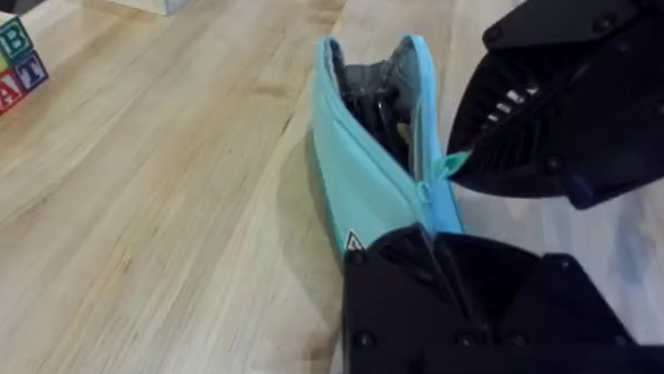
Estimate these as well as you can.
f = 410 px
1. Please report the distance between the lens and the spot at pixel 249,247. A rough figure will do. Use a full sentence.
Looking through the camera, the spot at pixel 249,247 is about 0.29 metres away.
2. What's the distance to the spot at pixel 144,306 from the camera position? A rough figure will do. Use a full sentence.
Measured from the camera, the spot at pixel 144,306 is 0.26 metres away.
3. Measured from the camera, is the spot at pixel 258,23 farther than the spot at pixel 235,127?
yes
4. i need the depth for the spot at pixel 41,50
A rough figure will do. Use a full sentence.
The estimated depth of the spot at pixel 41,50 from the camera is 0.42 metres.
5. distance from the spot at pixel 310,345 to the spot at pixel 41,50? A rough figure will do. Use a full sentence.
The spot at pixel 310,345 and the spot at pixel 41,50 are 0.39 metres apart.
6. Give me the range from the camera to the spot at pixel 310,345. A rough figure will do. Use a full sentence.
The spot at pixel 310,345 is at a depth of 0.25 metres.
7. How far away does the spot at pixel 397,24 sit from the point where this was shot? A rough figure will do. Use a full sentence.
The spot at pixel 397,24 lies at roughly 0.49 metres from the camera.
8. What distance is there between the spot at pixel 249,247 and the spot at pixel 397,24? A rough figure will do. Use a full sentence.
The distance separating the spot at pixel 249,247 and the spot at pixel 397,24 is roughly 0.34 metres.
